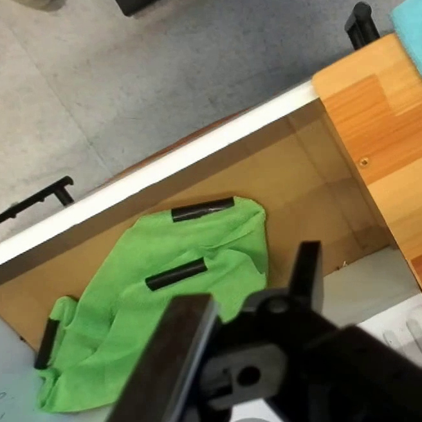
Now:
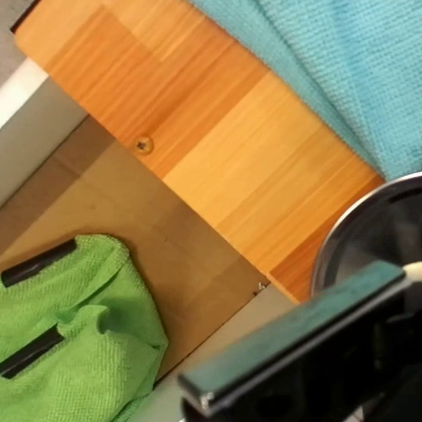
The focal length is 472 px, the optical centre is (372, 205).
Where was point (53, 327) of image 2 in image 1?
[199, 260]
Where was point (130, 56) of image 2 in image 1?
[378, 107]
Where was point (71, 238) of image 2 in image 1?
[230, 197]
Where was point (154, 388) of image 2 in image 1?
hidden
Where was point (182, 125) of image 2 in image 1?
[392, 156]
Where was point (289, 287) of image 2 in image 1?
[419, 272]
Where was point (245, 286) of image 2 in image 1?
[332, 261]
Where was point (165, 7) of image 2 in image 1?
[411, 85]
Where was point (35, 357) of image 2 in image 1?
[178, 280]
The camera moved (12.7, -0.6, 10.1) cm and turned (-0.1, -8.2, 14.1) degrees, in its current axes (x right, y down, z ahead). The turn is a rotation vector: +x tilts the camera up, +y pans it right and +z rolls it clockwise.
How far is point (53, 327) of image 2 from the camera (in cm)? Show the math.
Match in image 1: (199, 260)
Lens distortion: small
With the camera's turn undone = (199, 260) rotated by (0.1, 8.2, -14.1) degrees = (289, 288)
Shift in x = 289 - 53 = 236 px
Pixels from centre = 289 - 372 = -83 px
Depth = (focal length * move right - pixels from centre * move ahead) / shift = (472 * 12.7 - (-83) * 10.1) / 236 = (5994.4 - (-838.3)) / 236 = 6832.7 / 236 = 29.0 cm
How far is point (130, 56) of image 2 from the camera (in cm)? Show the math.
Match in image 1: (378, 107)
Lens distortion: small
With the camera's turn undone = (378, 107) rotated by (0.1, 8.2, -14.1) degrees = (421, 98)
Shift in x = 421 - 130 = 291 px
Pixels from centre = 421 - 372 = 49 px
Depth = (focal length * move right - pixels from centre * move ahead) / shift = (472 * 12.7 - 49 * 10.1) / 291 = (5994.4 - 494.9) / 291 = 5499.5 / 291 = 18.9 cm
